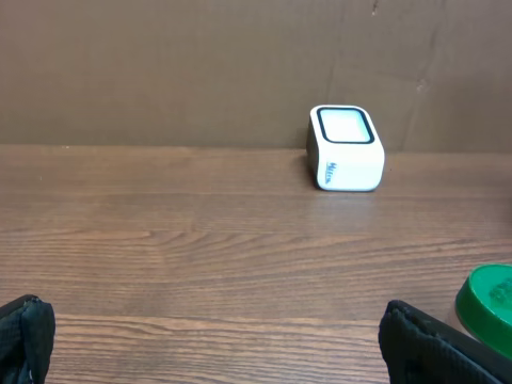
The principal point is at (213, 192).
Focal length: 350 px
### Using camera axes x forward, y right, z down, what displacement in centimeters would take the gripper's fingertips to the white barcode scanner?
(37.6, 18.2, -9.3)

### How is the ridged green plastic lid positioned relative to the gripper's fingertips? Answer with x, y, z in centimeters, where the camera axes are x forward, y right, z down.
(11.7, 18.2, 3.3)

